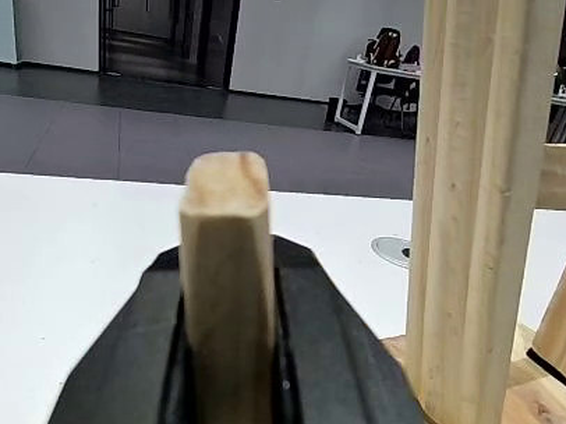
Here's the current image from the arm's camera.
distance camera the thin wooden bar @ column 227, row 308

~62 mm

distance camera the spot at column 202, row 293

~61 mm

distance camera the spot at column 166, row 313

~67 mm

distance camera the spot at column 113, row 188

~360 mm

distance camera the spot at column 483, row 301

~137 mm

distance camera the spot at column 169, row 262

~78 mm

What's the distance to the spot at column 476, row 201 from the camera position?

~130 mm

